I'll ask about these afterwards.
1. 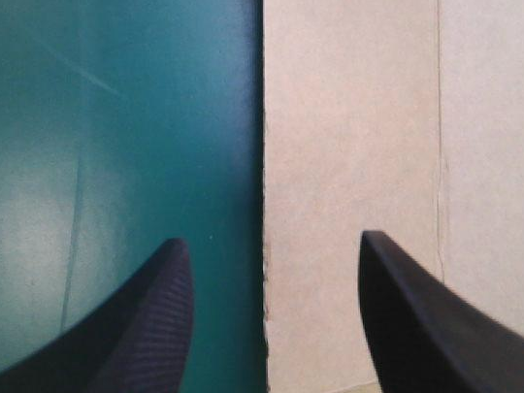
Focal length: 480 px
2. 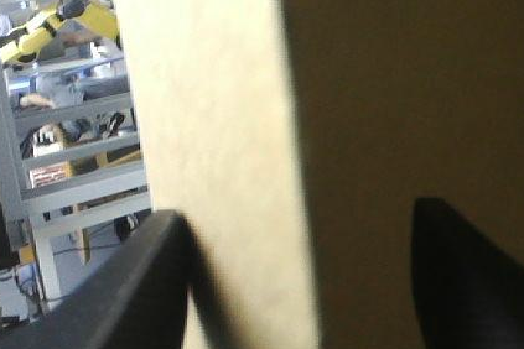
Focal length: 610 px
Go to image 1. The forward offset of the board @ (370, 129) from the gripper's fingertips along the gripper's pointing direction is 14.1 centimetres.
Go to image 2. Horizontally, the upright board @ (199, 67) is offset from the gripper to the left.
